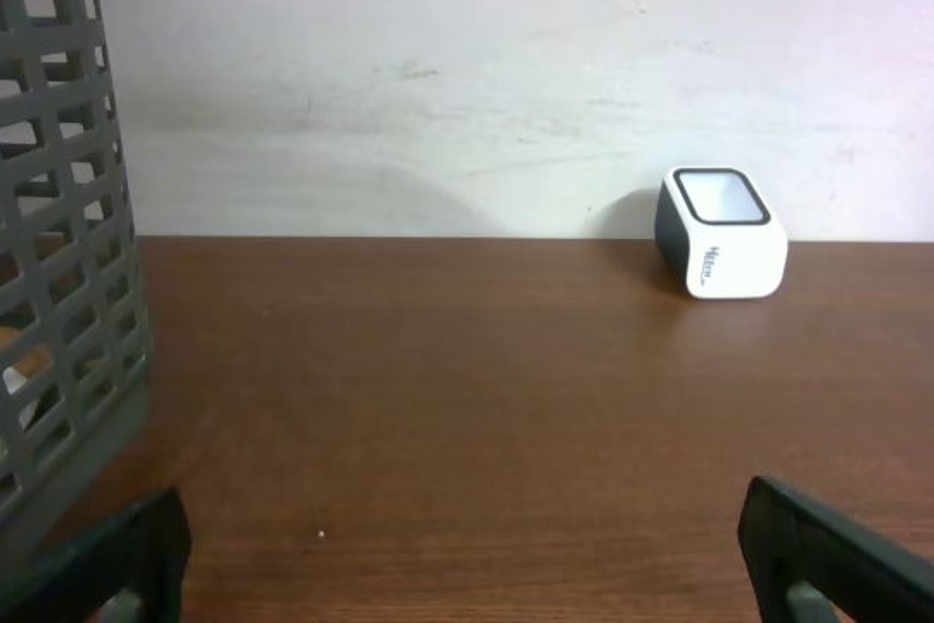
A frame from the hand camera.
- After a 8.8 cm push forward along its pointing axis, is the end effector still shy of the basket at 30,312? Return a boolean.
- True
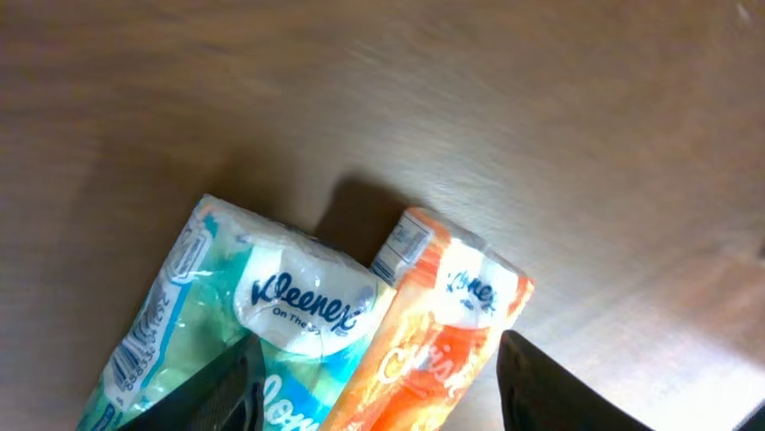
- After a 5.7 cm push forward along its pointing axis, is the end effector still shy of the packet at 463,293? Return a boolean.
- False
